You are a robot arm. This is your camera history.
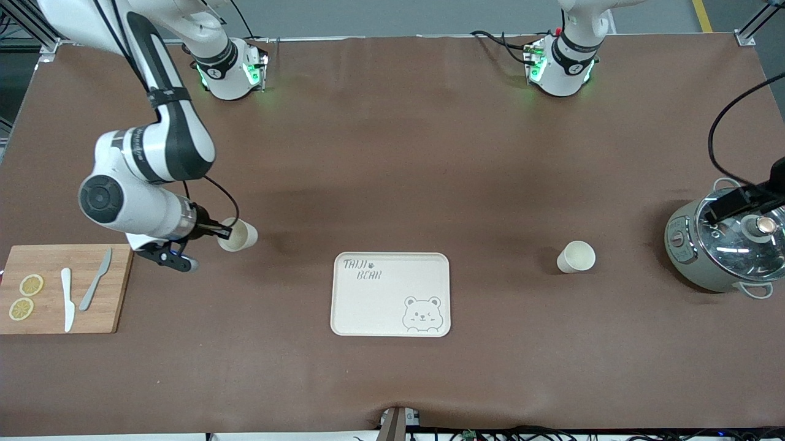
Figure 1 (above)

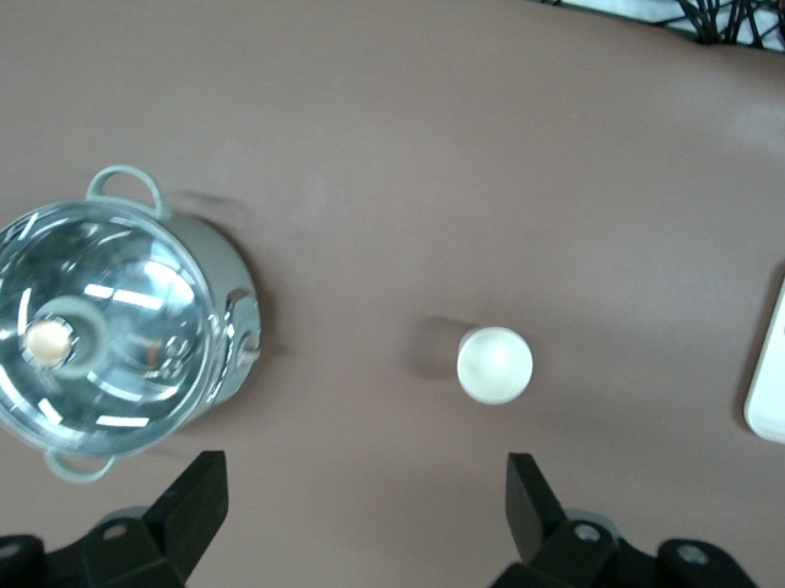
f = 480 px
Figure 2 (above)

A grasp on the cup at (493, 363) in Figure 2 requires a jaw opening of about 3 inches.
